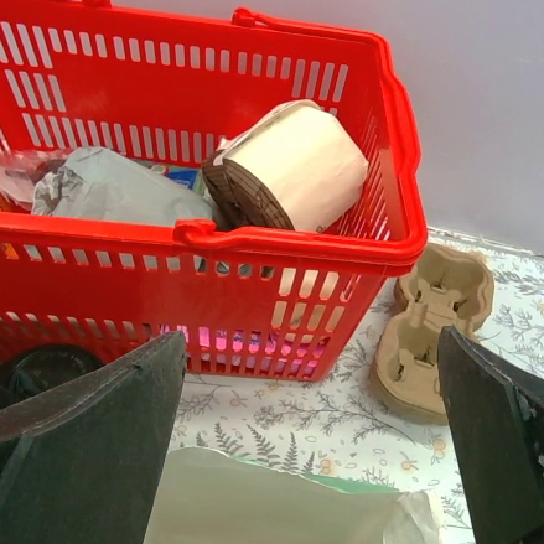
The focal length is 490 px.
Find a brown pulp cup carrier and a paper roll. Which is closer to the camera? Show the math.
Brown pulp cup carrier: at (447, 288), depth ≈ 58.0 cm
Paper roll: at (294, 172), depth ≈ 41.3 cm
Depths: 41.3 < 58.0
Closer: paper roll
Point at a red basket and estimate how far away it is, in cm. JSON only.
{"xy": [26, 67], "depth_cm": 51.5}
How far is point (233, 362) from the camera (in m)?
0.466
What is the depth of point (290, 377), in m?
0.486
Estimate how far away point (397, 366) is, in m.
0.488
